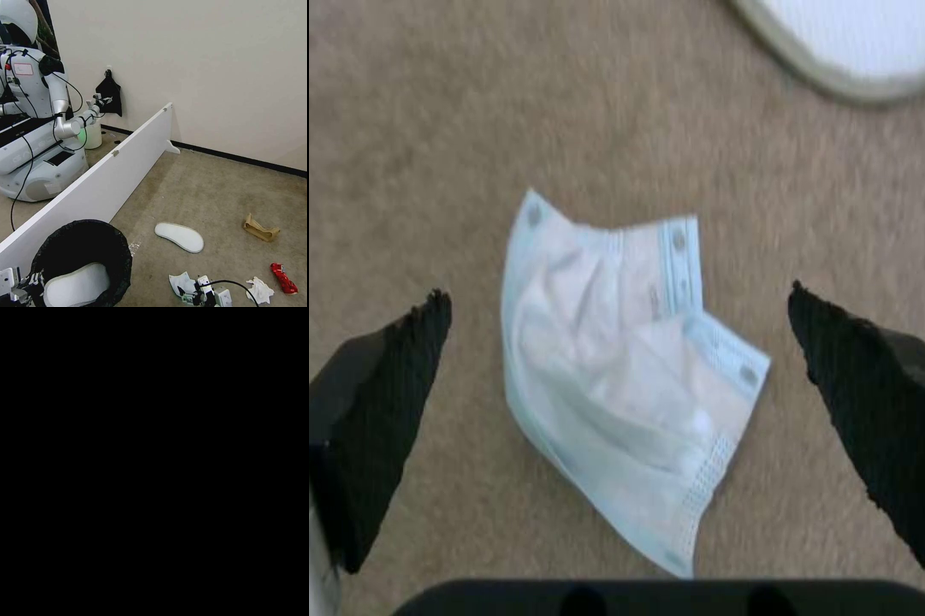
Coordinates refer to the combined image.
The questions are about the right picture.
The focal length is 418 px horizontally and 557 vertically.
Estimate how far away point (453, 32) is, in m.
0.282
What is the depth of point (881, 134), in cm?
23.4
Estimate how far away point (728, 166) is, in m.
0.233
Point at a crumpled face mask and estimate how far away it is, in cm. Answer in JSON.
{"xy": [622, 402], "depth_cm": 17.9}
